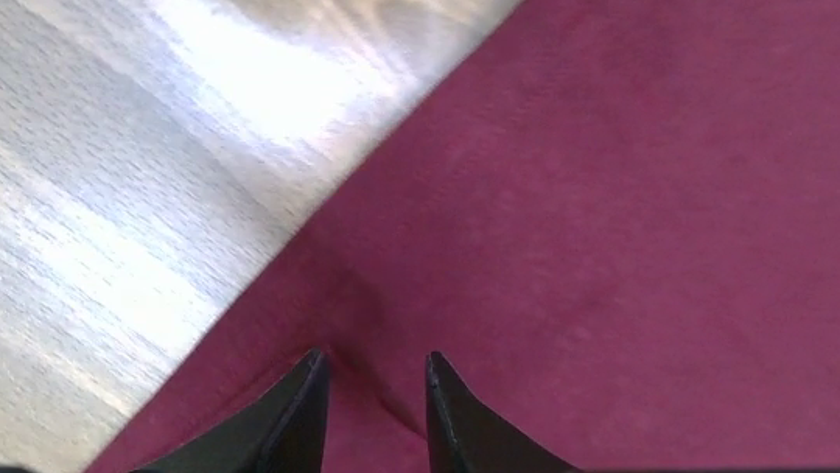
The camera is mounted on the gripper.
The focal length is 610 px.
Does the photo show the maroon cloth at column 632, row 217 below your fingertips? No.
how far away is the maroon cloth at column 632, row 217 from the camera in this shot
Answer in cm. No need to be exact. Approx. 17 centimetres.
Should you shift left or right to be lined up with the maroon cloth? Right.
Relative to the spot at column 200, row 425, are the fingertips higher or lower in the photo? Higher.
